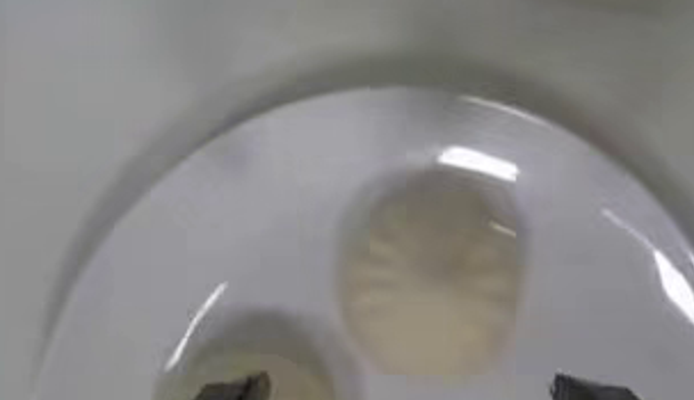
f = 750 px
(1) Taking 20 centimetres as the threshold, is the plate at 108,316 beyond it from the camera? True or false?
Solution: True
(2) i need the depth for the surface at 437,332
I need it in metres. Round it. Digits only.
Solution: 0.33
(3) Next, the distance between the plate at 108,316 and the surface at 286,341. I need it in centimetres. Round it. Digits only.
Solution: 8
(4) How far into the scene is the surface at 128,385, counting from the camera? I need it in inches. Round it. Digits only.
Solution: 13
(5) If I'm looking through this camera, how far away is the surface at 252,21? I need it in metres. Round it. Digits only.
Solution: 0.34
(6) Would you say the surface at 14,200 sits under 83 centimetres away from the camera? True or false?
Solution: True
